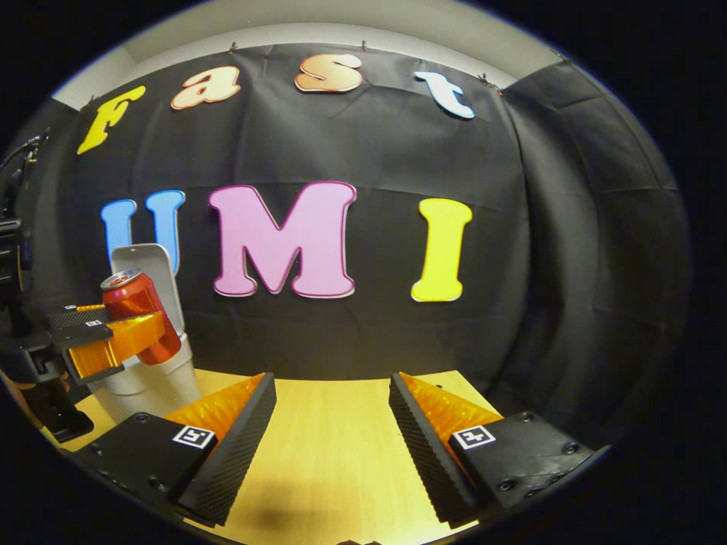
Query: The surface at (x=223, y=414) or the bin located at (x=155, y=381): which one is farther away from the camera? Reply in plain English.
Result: From the camera's viewpoint, the farther of the surface at (x=223, y=414) and the bin located at (x=155, y=381) is the bin located at (x=155, y=381).
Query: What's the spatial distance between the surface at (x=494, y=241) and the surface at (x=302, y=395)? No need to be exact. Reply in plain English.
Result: Straight-line distance, the surface at (x=494, y=241) to the surface at (x=302, y=395): 81 centimeters.
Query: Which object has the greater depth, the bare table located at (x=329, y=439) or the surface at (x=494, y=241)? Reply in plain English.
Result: Of the bare table located at (x=329, y=439) and the surface at (x=494, y=241), the one farther from the camera is the surface at (x=494, y=241).
